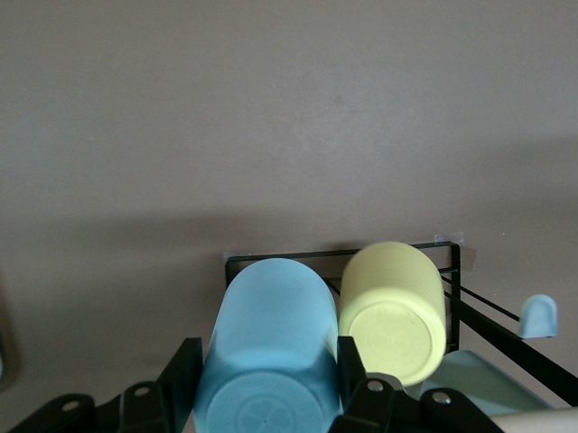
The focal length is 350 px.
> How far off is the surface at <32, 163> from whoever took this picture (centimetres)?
About 30.8 cm.
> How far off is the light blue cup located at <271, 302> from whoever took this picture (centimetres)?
About 16.0 cm.
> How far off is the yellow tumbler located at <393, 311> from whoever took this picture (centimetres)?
About 23.1 cm.
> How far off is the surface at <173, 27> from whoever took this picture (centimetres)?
About 30.2 cm.
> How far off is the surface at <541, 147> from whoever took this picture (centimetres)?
About 34.5 cm.
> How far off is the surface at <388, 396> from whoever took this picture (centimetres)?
About 10.8 cm.
